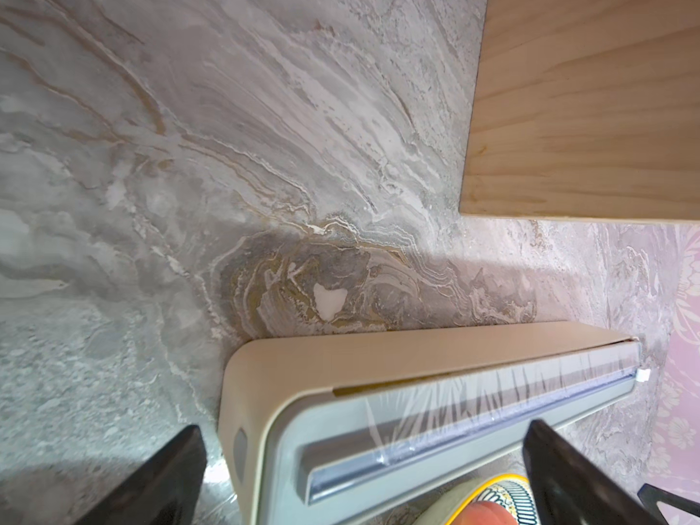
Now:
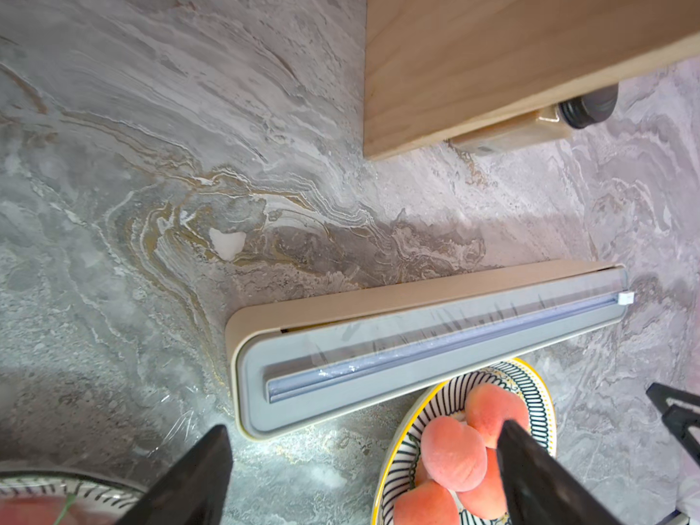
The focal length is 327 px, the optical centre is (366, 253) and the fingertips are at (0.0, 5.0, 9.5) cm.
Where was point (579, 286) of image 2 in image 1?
[607, 357]
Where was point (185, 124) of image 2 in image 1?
[307, 163]
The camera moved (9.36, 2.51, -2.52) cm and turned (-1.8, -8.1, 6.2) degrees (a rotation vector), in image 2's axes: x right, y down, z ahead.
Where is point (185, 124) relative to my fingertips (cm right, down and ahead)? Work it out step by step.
In image 1: (307, 163)
Lens distortion: small
With the camera's turn undone = (307, 163) rotated by (1.8, 8.1, -6.2) degrees = (344, 158)
Disparity in x = 344 - 185 = 159 px
Pixels from centre = 344 - 366 = -22 px
Depth = (focal length × move right - pixels from centre × move ahead) / disparity = (327 × 9.36 - (-22) × (-2.52)) / 159 = (3060.72 - 55.44) / 159 = 3005.28 / 159 = 18.9 cm
Right of the camera ≈ -10.5 cm
Down from the camera ≈ -7.0 cm
Offset = (right, down, depth) - fingertips = (-10.5, -7.0, 18.9) - (0.0, 5.0, 9.5) = (-10.5, -12.0, 9.4) cm
Between the fingers? no
